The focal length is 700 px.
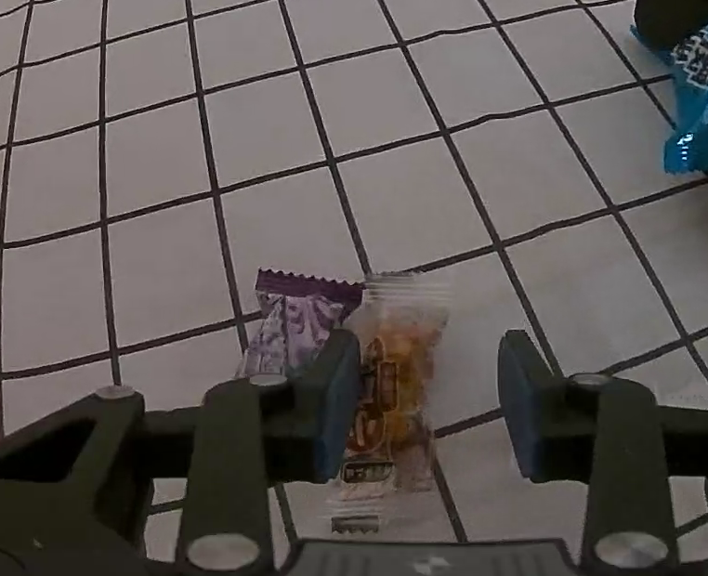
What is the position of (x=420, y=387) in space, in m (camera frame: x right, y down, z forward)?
(0.016, 0.025, 0.169)

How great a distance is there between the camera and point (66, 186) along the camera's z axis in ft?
0.714

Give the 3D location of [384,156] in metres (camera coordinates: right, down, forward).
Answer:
(0.009, -0.040, 0.212)

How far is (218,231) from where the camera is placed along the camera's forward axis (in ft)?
0.667

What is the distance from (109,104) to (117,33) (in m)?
0.042

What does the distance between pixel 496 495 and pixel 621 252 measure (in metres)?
0.078

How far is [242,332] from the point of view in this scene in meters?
0.186

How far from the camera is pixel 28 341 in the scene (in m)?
0.189

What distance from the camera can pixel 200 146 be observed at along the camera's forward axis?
22.1 centimetres

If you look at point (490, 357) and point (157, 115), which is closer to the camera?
point (490, 357)

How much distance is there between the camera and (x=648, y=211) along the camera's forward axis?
19.2cm

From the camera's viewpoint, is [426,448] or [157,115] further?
[157,115]

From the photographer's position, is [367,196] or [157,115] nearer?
[367,196]

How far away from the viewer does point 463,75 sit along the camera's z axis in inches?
8.94

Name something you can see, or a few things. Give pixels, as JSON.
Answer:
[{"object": "clear-wrapped snack", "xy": [392, 399]}]

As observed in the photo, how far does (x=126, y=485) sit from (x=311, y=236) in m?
0.125

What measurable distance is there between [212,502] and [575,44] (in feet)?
0.708

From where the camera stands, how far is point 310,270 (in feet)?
0.635
